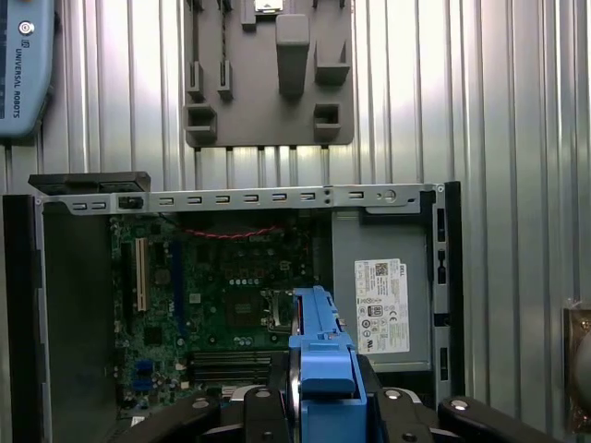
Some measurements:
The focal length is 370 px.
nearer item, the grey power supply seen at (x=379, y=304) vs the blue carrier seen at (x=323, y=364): the blue carrier
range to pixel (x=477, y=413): 10 cm
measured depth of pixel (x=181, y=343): 44 cm
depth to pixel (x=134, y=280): 43 cm
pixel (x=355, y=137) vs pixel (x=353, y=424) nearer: pixel (x=353, y=424)
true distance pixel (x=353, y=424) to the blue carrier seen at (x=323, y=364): 2 cm
